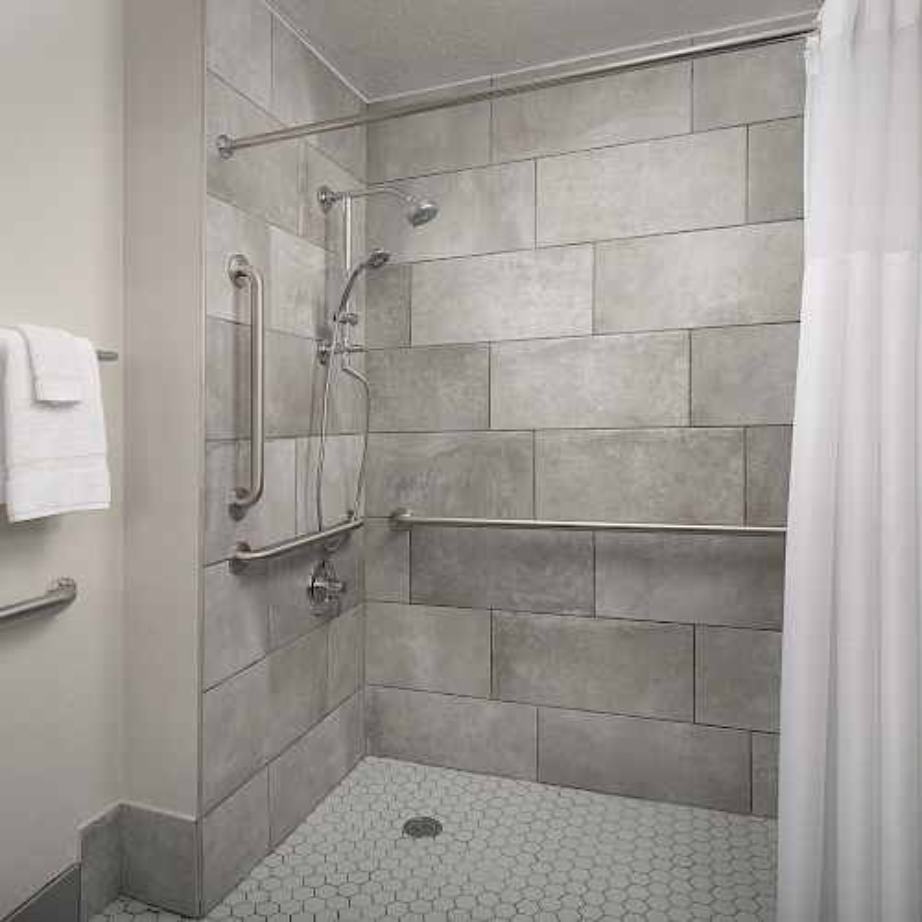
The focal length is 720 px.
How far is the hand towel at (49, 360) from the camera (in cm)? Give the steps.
Endpoints: (44, 327), (59, 406)
True span ~ 15.9 cm
Span in pixels = sqrt((59 - 44)**2 + (406 - 327)**2) = 80 px
Distance = focal length * true span / span in pixels = 720 * 15.9 / 80 = 143.1 cm
